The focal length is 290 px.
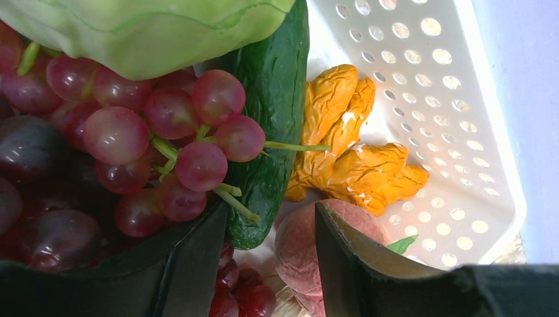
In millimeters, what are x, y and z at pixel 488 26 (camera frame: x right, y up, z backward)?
(164, 106, -224)

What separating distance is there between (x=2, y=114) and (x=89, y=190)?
3.9 cm

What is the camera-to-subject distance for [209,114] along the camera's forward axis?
0.10 meters

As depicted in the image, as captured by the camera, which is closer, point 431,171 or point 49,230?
point 49,230

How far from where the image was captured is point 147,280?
6.3 cm

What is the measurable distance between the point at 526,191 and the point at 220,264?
36.7cm

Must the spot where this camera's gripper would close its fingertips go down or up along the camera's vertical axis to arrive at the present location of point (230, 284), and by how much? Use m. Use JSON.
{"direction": "down", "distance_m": 0.045}

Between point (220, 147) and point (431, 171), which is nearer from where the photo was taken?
point (220, 147)

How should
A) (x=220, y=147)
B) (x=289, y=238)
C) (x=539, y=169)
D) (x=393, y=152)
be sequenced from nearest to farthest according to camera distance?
(x=220, y=147)
(x=289, y=238)
(x=393, y=152)
(x=539, y=169)

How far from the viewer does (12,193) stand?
0.299 ft

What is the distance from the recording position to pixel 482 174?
0.17m

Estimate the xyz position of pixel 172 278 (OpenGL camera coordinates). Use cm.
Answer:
(-3.0, -3.2, -7.6)

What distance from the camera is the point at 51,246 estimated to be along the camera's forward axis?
0.09 m

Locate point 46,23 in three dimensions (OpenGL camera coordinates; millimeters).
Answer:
(-64, 37, -76)

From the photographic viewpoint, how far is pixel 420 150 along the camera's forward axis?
0.19 m

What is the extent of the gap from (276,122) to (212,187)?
43 mm

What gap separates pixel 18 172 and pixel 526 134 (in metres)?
0.38

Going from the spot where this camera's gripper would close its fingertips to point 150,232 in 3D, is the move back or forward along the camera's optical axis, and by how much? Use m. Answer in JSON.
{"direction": "back", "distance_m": 0.039}

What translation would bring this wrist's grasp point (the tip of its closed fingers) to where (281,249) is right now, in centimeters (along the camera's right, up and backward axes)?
(0.6, -2.7, -1.4)

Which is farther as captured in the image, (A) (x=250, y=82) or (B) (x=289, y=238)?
(B) (x=289, y=238)

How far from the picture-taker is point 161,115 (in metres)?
0.10

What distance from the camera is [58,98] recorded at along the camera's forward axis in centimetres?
10.5

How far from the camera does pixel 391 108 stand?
0.18 m

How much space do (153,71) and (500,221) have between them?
209mm

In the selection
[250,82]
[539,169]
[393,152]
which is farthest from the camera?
[539,169]

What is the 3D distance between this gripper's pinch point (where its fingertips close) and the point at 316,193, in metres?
0.06

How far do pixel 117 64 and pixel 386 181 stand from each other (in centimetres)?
16.8
